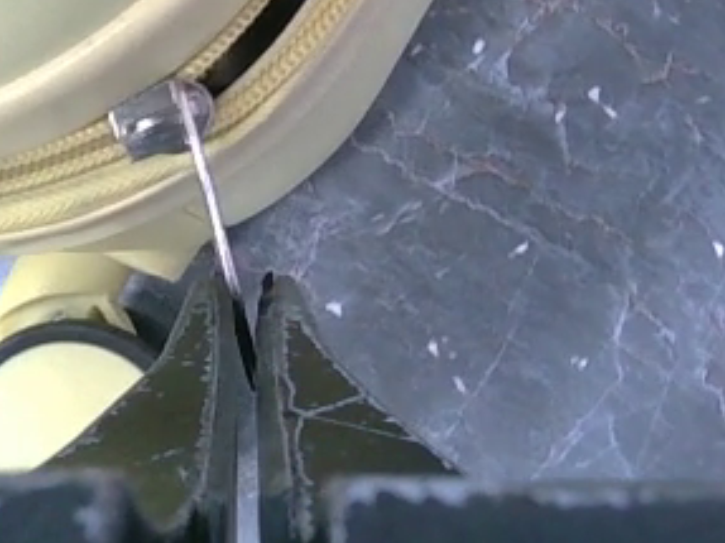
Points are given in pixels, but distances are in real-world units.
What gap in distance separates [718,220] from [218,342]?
16.7cm

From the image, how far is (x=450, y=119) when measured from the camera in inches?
10.03

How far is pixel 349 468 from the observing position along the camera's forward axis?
8.1 centimetres

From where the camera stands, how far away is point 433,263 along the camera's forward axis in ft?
0.82

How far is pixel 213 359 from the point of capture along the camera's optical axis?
0.350 feet

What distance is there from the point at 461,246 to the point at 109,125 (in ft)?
0.44

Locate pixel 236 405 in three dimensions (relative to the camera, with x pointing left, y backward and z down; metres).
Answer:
(0.013, -0.099, 0.013)

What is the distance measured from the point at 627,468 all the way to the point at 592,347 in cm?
2.9

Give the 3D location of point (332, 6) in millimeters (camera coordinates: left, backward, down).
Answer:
(4, -140, -38)

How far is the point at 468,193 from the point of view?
0.827 feet

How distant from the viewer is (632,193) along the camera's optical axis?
24.7 cm

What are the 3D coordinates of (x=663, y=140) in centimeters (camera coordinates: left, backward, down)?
(-7.3, -24.7, -3.3)

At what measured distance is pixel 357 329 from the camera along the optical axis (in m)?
0.25

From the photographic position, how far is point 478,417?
0.807 ft

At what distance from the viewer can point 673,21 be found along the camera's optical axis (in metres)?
0.25

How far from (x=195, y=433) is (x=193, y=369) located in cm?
1.7
